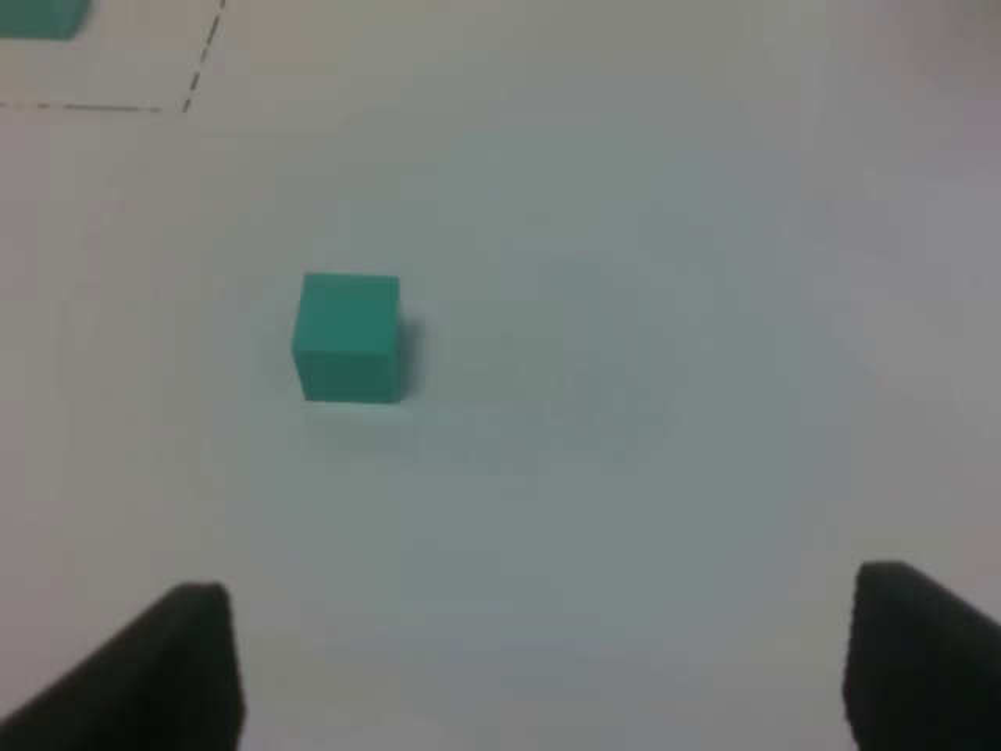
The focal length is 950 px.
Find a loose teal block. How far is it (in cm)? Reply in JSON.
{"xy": [346, 337], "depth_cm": 37.7}
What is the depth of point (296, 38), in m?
0.55
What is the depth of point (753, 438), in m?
0.40
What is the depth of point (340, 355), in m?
0.38
